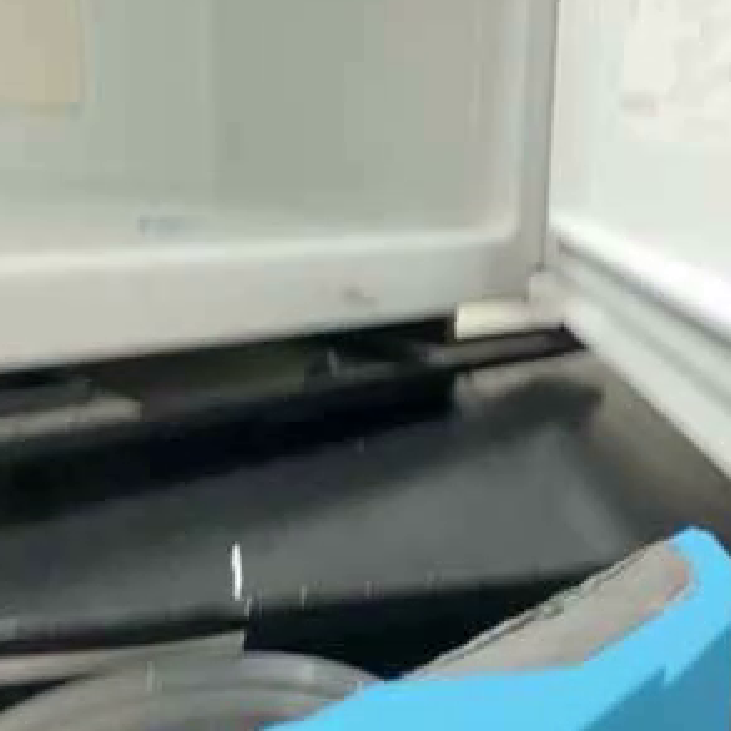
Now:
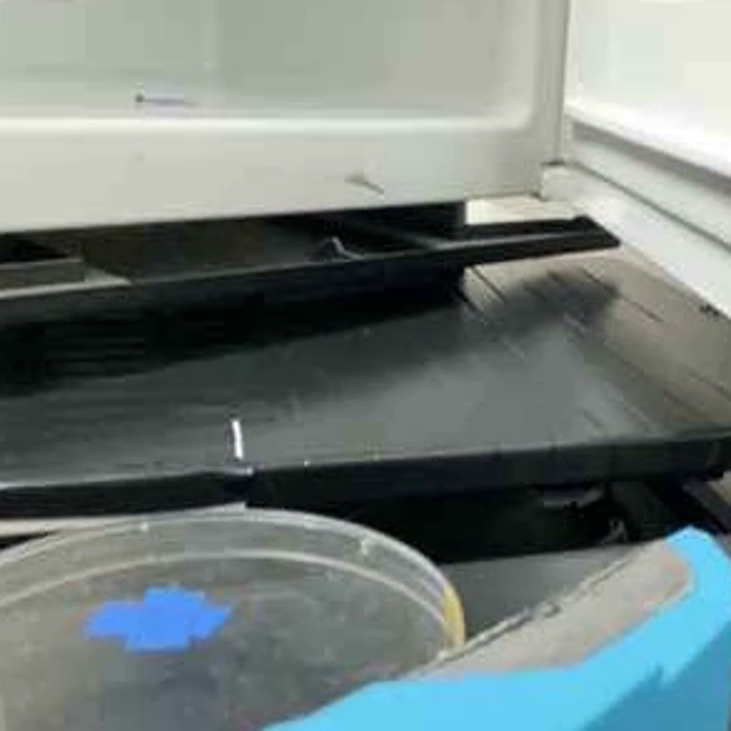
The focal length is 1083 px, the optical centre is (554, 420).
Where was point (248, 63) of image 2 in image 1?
[246, 172]
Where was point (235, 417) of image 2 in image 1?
[235, 547]
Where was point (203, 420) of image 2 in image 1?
[204, 550]
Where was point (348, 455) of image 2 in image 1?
[342, 584]
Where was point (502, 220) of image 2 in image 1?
[491, 328]
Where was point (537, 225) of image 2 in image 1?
[524, 333]
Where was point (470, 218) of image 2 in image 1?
[460, 325]
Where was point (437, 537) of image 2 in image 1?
hidden
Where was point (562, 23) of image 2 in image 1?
[546, 142]
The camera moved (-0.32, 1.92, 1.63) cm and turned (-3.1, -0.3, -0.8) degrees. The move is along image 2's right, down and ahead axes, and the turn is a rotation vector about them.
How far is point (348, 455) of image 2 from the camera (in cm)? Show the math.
Match in image 1: (342, 584)
Lens distortion: small
With the camera's turn undone = (342, 584) rotated by (3.1, 0.3, 0.8) degrees = (347, 521)
Shift in y = 521 − 455 = 66 px
Pixels from centre = 521 − 420 = 101 px
Depth = (focal length × move down − pixels from centre × move ahead) ÷ shift = (1083 × 1.92 − 101 × 1.63) ÷ 66 = (2079.36 − 164.63) ÷ 66 = 1914.73 ÷ 66 = 29.0 cm
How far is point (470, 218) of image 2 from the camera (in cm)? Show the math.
Match in image 1: (460, 325)
Lens distortion: small
With the camera's turn undone = (460, 325) rotated by (3.1, 0.3, 0.8) degrees = (467, 264)
Shift in y = 264 − 218 = 46 px
Pixels from centre = 264 − 420 = -156 px
Depth = (focal length × move down − pixels from centre × move ahead) ÷ shift = (1083 × 1.92 − (-156) × 1.63) ÷ 46 = (2079.36 − (-254.28)) ÷ 46 = 2333.64 ÷ 46 = 50.7 cm
